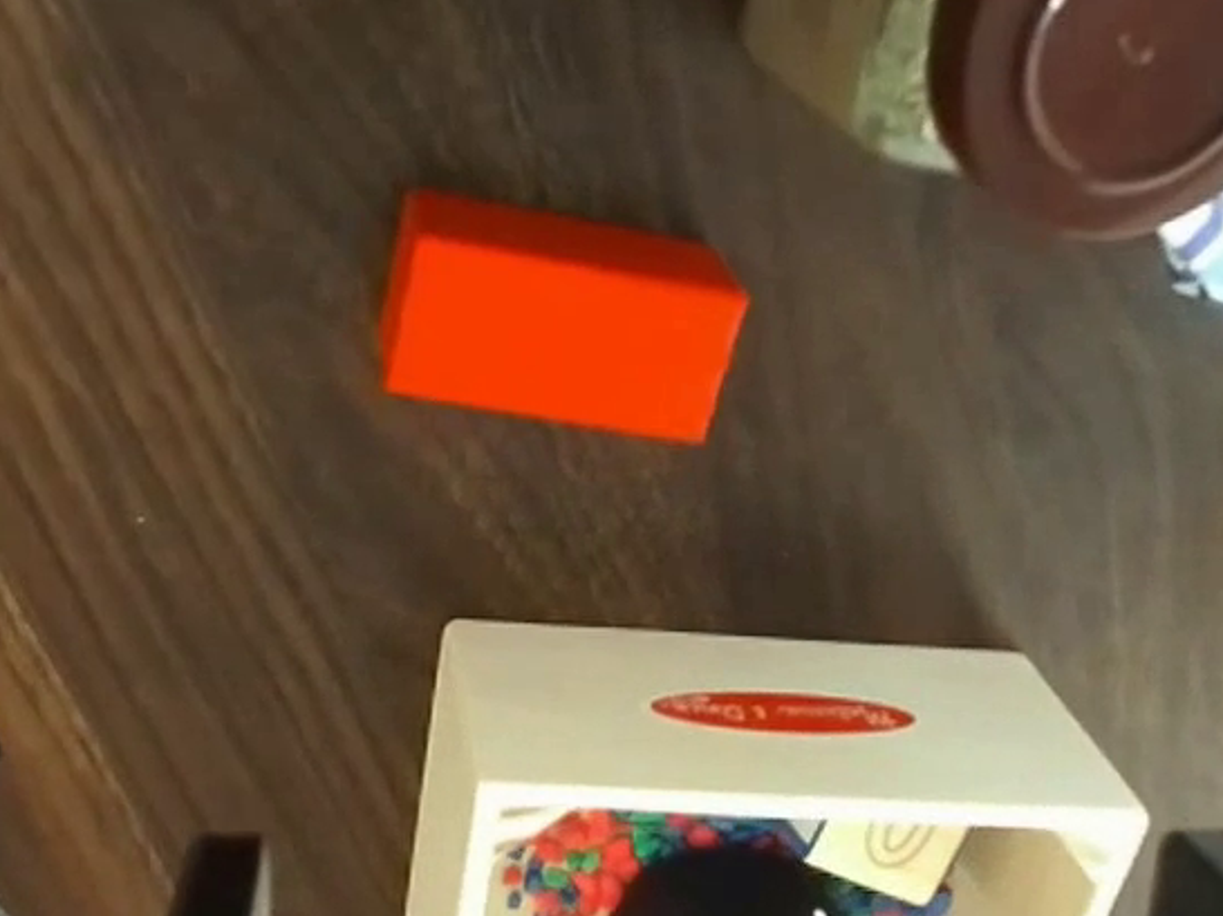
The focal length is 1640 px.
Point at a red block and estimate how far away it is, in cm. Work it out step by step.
Pixel: (565, 323)
Edge pixels: (386, 288), (732, 348)
Apparent size = √((732 − 386)² + (348 − 288)²) = 351 px
Real size ≈ 6.2 cm
Distance from the camera = focal length × real size / apparent size = 1640 × 6.2 / 351 = 29.0 cm
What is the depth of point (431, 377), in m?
0.288
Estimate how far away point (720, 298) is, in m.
0.284
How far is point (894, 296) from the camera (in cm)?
32.1
